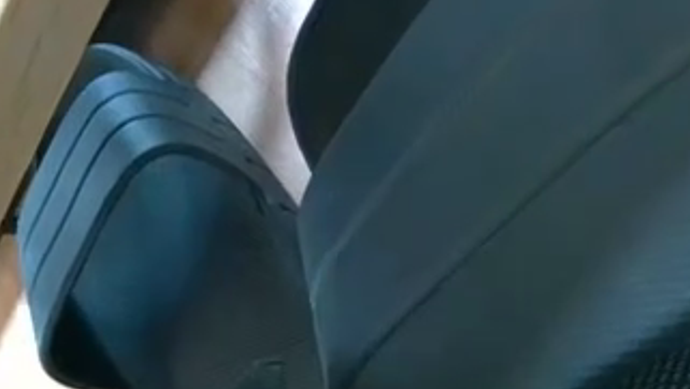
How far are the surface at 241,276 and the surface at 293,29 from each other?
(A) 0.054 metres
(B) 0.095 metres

(B) 0.095 metres

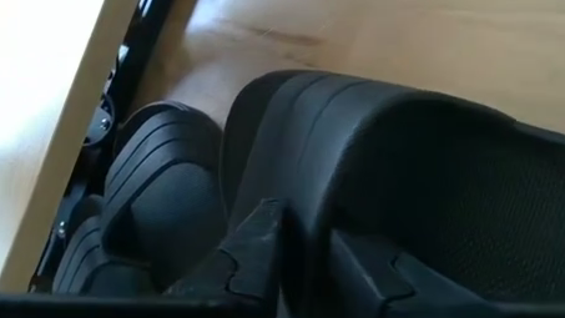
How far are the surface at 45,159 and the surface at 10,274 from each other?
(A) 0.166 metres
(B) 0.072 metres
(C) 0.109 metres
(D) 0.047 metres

(D) 0.047 metres

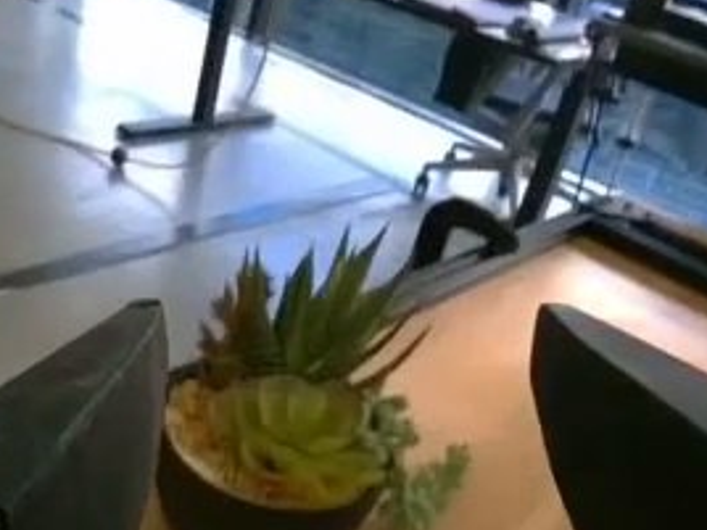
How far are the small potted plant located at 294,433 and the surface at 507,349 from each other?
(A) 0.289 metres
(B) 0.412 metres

(A) 0.289 metres

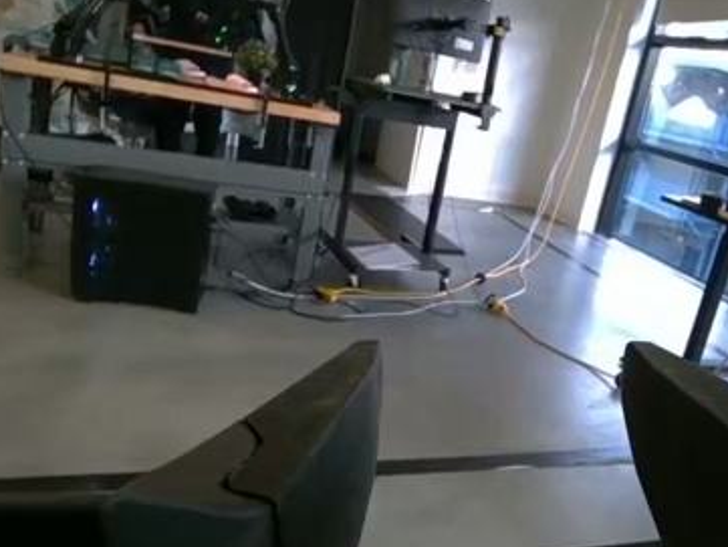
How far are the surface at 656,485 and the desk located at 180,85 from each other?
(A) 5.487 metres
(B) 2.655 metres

(B) 2.655 metres

